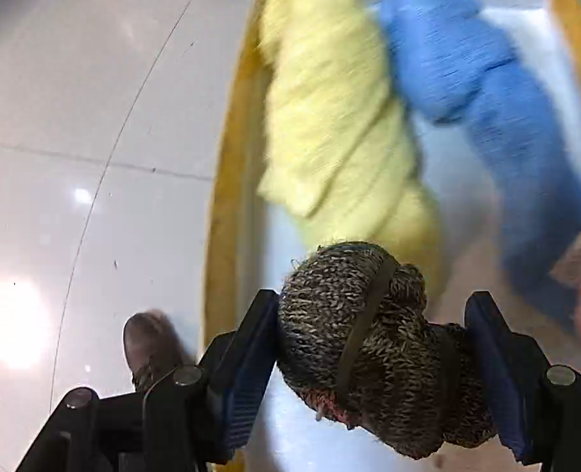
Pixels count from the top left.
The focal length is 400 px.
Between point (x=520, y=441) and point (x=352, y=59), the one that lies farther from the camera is point (x=352, y=59).
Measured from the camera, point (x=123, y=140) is 784 mm away.
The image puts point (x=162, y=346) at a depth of 581 mm.
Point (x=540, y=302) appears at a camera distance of 151 mm.
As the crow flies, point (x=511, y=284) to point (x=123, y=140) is 809 mm.
